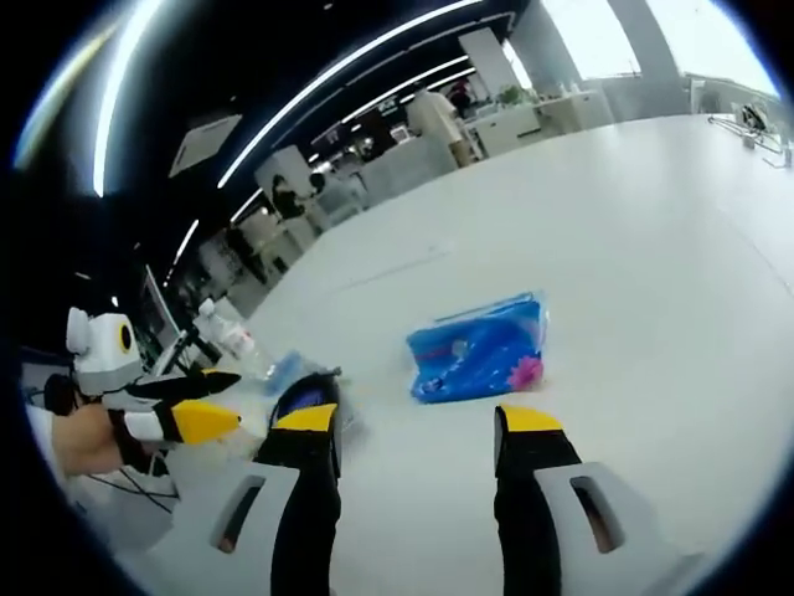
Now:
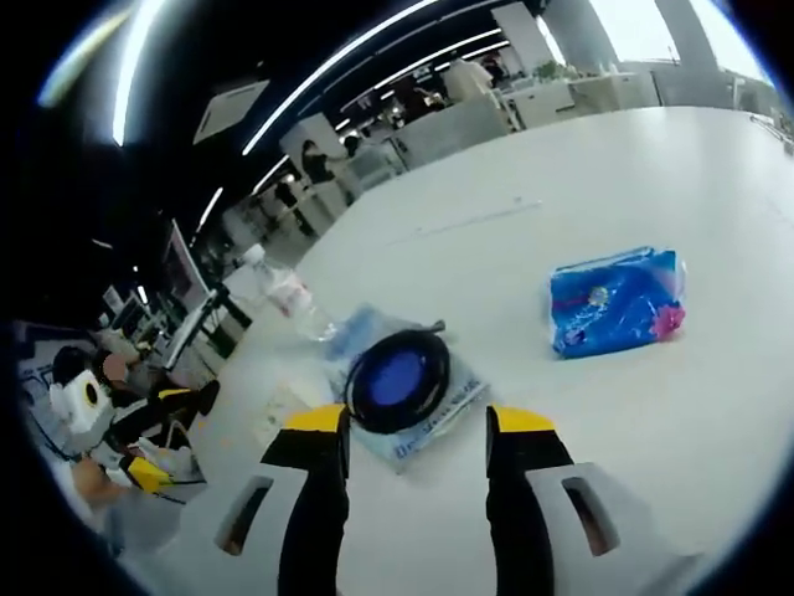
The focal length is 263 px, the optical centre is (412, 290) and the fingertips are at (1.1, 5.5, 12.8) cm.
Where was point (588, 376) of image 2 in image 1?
[441, 420]
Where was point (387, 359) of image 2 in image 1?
[298, 397]
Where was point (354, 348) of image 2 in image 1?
[284, 386]
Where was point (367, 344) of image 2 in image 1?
[291, 383]
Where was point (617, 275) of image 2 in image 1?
[478, 328]
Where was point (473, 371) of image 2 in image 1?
[353, 411]
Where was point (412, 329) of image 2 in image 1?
[318, 373]
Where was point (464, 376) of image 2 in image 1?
[347, 414]
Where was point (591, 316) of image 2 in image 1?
[450, 366]
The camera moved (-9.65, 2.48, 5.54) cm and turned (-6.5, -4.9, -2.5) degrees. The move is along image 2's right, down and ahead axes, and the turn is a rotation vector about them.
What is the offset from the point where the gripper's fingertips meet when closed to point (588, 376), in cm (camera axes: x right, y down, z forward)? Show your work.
Match in image 1: (441, 420)
Lens distortion: too large to triangulate
Depth by eye: about 16.0 cm
Right of the camera: about 13.5 cm
Down from the camera: about 6.7 cm
From the fingertips = (right, down, depth) - fingertips = (13.5, 6.7, 16.0) - (1.1, 5.5, 12.8) = (12.4, 1.2, 3.2) cm
Between the fingers? no
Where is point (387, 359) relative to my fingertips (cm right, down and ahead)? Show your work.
Match in image 1: (298, 397)
Lens distortion: too large to triangulate
Depth by eye: about 26.6 cm
Right of the camera: about -2.5 cm
Down from the camera: about 7.2 cm
From the fingertips = (right, down, depth) - fingertips = (-2.5, 7.2, 26.6) - (1.1, 5.5, 12.8) = (-3.6, 1.7, 13.8) cm
Between the fingers? no
